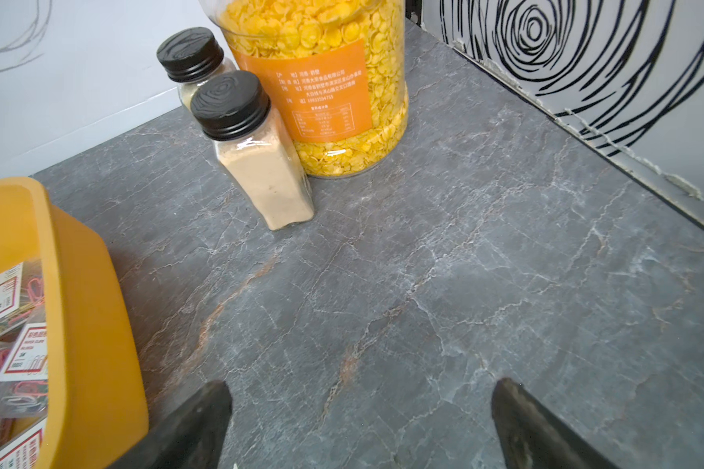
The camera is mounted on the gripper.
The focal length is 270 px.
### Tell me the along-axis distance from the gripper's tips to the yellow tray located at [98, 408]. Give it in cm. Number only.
2.4

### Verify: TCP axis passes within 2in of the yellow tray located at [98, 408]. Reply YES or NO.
NO

